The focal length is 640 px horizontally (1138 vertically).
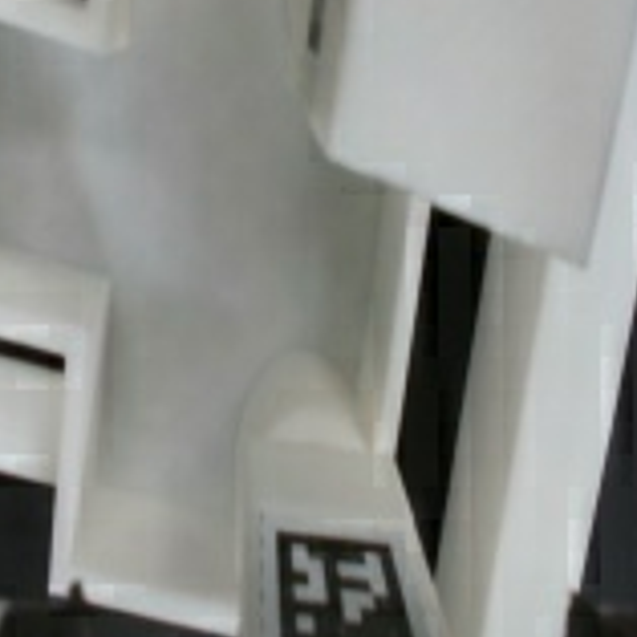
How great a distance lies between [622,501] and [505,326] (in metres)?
0.057

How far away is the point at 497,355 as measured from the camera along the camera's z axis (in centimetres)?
15.5

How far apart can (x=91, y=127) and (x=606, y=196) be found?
0.371 ft

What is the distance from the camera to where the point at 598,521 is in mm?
182

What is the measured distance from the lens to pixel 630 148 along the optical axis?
0.437ft

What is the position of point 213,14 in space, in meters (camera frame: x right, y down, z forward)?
(-0.024, -0.040, 0.147)

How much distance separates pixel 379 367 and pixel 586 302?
0.043m

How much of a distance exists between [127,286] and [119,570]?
1.52 inches

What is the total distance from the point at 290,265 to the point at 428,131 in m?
0.092

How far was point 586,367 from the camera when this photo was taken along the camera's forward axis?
0.139m

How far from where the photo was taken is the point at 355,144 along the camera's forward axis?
0.068 meters

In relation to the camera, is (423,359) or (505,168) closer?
(505,168)

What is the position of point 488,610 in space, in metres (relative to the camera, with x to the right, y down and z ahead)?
(0.038, 0.037, 0.146)

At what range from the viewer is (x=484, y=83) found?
0.068 m

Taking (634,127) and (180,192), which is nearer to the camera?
(634,127)

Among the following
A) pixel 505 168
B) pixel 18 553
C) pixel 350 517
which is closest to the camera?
pixel 505 168

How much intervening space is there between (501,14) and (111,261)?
0.363 feet

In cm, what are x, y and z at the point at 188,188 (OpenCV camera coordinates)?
(-3.1, -1.8, 15.3)

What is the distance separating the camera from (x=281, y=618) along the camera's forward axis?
0.094 metres

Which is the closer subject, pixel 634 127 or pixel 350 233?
pixel 634 127

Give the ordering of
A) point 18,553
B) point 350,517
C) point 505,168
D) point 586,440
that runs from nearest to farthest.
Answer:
point 505,168
point 350,517
point 586,440
point 18,553

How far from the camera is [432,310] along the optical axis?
16.7cm

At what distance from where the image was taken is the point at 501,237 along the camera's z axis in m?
0.159
